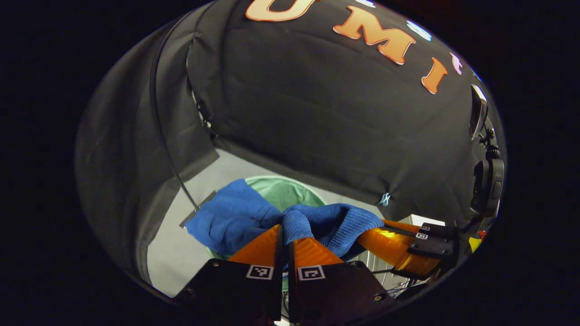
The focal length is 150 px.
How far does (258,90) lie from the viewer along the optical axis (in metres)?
0.595

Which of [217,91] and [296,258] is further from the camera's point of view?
[217,91]

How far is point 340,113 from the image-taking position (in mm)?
638

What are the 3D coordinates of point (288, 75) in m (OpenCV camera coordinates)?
(-0.003, -0.447, 0.525)

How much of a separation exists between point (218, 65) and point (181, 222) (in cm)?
94.3

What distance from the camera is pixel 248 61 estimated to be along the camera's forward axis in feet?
1.563

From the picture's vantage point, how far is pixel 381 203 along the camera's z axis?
0.937 meters

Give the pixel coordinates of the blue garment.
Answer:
(235,219)

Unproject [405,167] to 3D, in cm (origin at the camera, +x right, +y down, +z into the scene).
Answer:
(76.5, 1.8, 72.5)

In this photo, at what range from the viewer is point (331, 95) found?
0.573 metres

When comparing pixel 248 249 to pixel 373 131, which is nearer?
pixel 248 249

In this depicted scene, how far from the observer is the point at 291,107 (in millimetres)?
655

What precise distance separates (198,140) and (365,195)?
49.01 inches

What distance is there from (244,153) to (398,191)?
1.132m

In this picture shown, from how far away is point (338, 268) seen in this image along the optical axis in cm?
6.3

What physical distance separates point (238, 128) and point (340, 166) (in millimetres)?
692

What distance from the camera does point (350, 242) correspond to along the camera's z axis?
0.118 meters

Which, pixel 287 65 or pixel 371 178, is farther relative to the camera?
pixel 371 178
